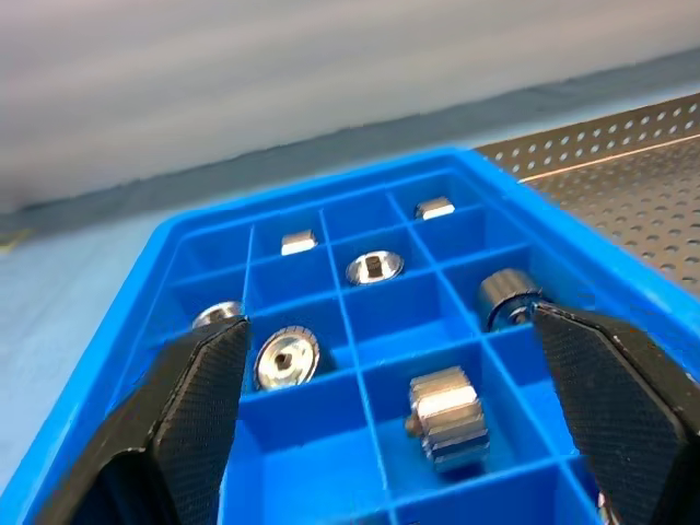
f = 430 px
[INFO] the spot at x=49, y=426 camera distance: 0.150 meters
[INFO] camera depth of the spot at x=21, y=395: 0.277 meters
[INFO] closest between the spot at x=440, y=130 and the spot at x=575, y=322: The spot at x=575, y=322
